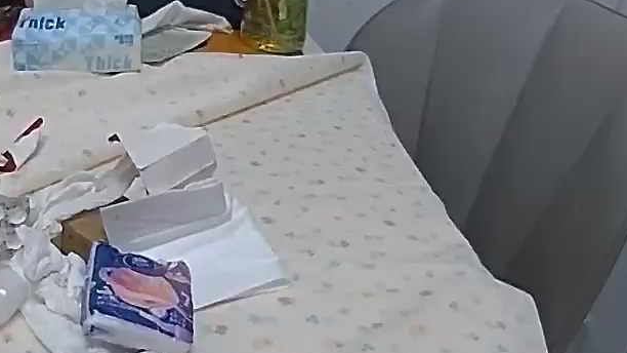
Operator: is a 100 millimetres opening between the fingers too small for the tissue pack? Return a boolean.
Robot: False
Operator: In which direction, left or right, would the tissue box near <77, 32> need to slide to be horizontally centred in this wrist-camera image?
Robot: right
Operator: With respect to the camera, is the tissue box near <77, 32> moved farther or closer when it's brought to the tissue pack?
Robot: closer
